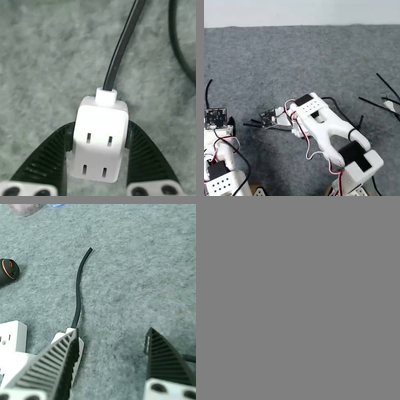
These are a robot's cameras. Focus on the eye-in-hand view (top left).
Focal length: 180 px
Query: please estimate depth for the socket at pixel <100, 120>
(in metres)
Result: Approx. 0.107 m
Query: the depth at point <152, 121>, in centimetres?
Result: Approx. 12.7 cm
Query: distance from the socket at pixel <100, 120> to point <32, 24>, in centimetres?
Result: Approx. 6.6 cm
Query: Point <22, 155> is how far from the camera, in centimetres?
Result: Approx. 14.7 cm
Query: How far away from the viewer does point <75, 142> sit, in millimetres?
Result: Approx. 113 mm
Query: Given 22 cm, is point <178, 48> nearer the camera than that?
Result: Yes
